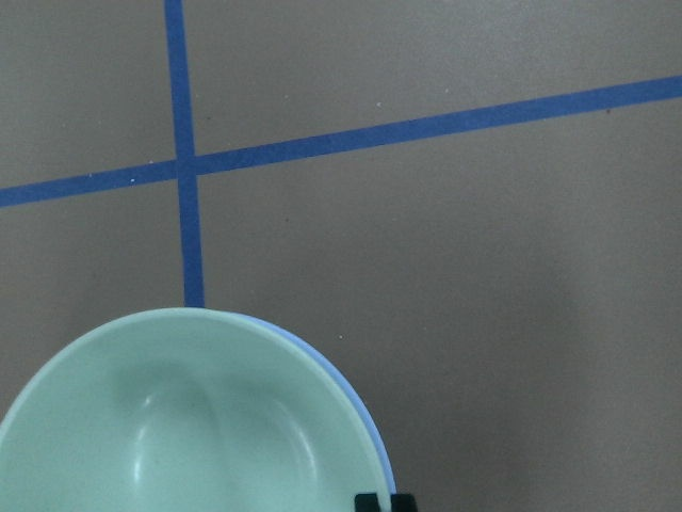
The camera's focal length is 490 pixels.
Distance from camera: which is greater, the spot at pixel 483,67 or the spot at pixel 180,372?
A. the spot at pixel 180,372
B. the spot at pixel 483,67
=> B. the spot at pixel 483,67
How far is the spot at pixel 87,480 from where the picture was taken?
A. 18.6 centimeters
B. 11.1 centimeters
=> A. 18.6 centimeters
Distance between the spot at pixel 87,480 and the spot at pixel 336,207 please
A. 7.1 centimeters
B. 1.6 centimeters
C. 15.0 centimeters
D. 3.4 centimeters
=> C. 15.0 centimeters
